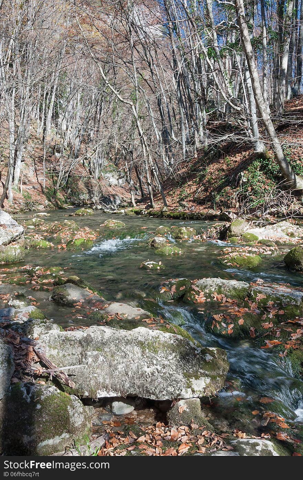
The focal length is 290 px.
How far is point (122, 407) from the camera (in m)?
3.221
